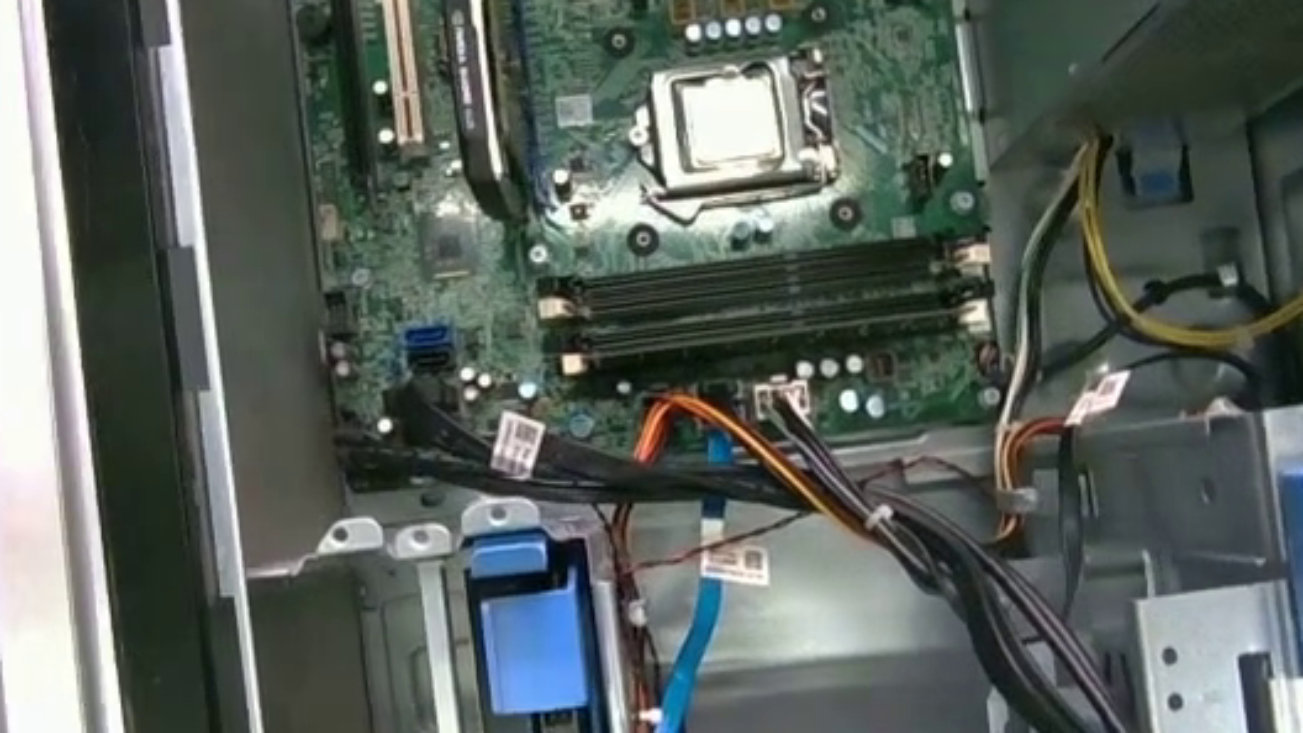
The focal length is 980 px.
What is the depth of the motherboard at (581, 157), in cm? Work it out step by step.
True span: about 25.1 cm
Edge pixels: (310, 164), (976, 149)
Span in pixels = sqrt((976 - 310)^2 + (164 - 149)^2) = 666 px
Depth = focal length * true span / span in pixels = 980 * 25.1 / 666 = 36.9 cm
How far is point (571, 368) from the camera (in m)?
0.34
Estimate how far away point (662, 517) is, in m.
0.32
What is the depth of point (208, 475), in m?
0.21
